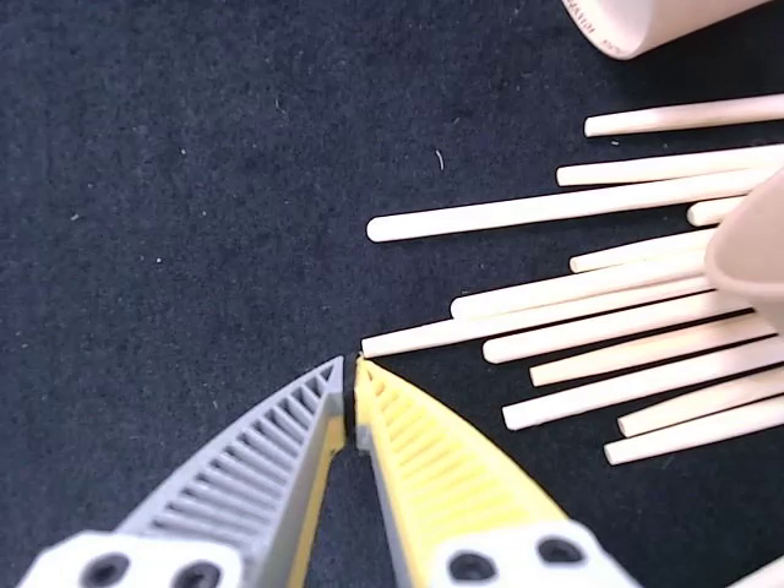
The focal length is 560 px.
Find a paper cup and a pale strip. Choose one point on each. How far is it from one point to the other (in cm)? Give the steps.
Paper cup: pixel (625, 27), depth ≈ 12.9 cm
Pale strip: pixel (447, 331), depth ≈ 12.9 cm
Offset across the image ≈ 8.1 cm
Depth offset = 12.9 - 12.9 = 0.0 cm
Distance = sqrt(offset across the image^2 + depth offset^2) = sqrt(8.1^2 + 0.0^2) = 8.1 cm
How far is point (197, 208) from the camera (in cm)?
13.9
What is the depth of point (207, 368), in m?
0.134
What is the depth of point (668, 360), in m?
0.129
